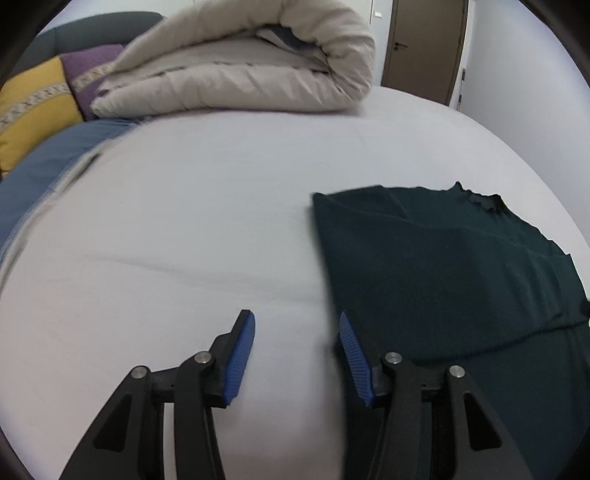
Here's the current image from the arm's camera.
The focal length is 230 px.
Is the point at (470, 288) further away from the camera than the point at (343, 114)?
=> no
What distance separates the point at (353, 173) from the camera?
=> approx. 26.9 cm
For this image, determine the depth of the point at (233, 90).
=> approx. 39.2 cm
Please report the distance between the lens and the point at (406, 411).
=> approx. 4.8 cm
